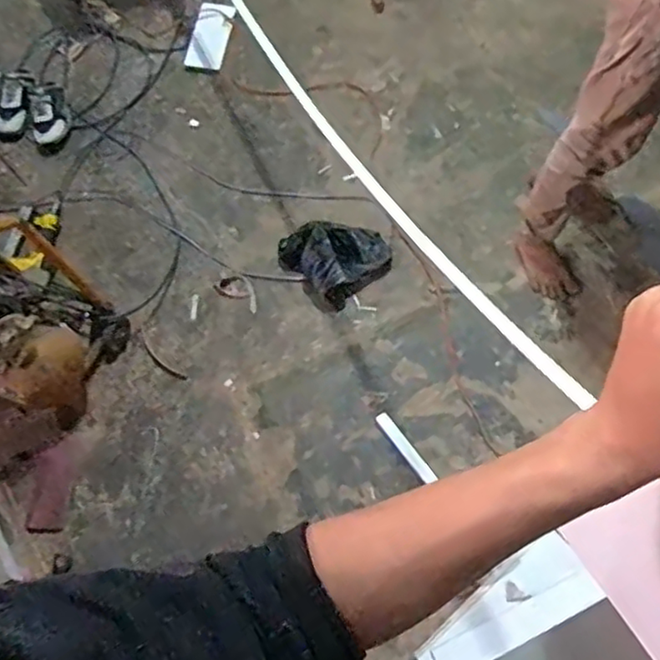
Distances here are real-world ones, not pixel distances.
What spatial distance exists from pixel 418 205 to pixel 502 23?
789mm

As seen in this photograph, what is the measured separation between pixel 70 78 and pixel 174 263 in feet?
2.611

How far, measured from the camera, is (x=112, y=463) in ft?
5.216

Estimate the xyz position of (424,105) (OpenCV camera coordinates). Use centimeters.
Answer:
(32.0, -75.7, 217.4)

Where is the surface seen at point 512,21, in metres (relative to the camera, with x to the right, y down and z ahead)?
(0.614, -1.038, 2.165)

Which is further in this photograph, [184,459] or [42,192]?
[42,192]

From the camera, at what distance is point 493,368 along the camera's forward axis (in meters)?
1.624

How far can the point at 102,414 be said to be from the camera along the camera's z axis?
1646 millimetres

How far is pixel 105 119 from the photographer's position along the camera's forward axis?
2.085m

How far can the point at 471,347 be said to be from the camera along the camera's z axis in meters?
1.647

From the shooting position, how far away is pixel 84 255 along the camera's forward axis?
1.850 metres

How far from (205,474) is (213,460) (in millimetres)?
38

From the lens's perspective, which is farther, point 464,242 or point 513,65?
point 513,65

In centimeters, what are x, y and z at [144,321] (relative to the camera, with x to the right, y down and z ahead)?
(-49.7, -2.4, 172.9)

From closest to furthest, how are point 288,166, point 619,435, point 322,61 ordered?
point 619,435, point 288,166, point 322,61

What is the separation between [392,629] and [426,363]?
1.262 metres

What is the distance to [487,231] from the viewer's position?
1.868m

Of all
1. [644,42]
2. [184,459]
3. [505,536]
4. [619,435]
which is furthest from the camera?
[184,459]

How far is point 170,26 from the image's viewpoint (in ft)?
7.384

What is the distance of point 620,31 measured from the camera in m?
1.150

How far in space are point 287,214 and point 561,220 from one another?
77.5cm

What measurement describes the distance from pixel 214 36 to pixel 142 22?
11.60 inches
